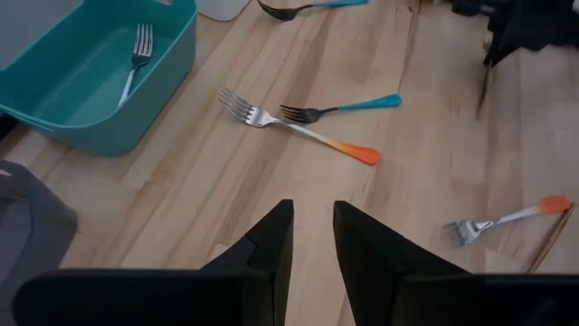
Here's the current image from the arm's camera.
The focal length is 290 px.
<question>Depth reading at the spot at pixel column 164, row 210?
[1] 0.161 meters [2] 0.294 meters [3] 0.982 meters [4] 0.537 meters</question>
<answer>[2] 0.294 meters</answer>
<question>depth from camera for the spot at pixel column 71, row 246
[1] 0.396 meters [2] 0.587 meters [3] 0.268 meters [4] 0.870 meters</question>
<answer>[3] 0.268 meters</answer>
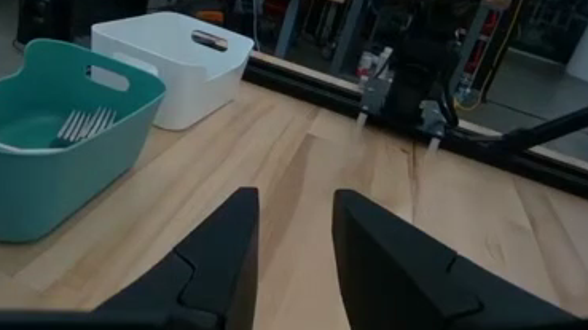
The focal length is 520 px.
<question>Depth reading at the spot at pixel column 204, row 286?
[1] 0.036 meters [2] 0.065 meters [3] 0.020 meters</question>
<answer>[2] 0.065 meters</answer>
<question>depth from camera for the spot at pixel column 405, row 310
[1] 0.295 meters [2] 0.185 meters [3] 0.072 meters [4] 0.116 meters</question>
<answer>[3] 0.072 meters</answer>
